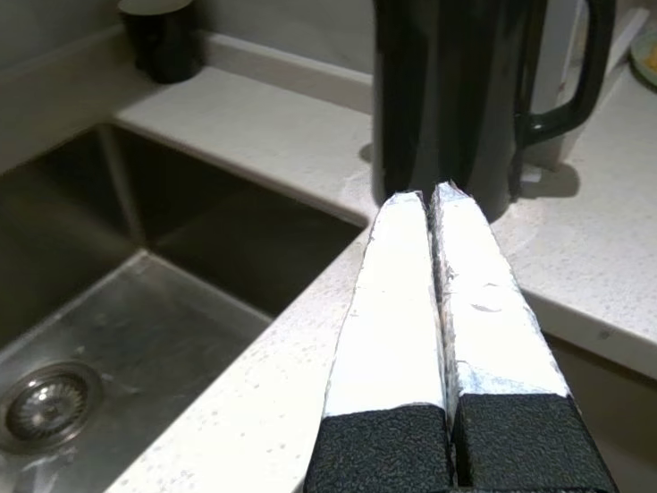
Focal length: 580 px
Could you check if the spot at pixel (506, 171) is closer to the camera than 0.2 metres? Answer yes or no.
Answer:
no
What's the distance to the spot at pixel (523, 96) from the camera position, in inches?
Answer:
Somewhere near 19 inches.
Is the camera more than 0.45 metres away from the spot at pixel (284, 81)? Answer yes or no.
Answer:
yes
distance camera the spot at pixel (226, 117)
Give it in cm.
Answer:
I'd say 71 centimetres.
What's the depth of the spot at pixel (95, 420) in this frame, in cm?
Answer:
About 66 centimetres.
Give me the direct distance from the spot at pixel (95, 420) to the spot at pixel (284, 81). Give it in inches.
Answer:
roughly 18 inches
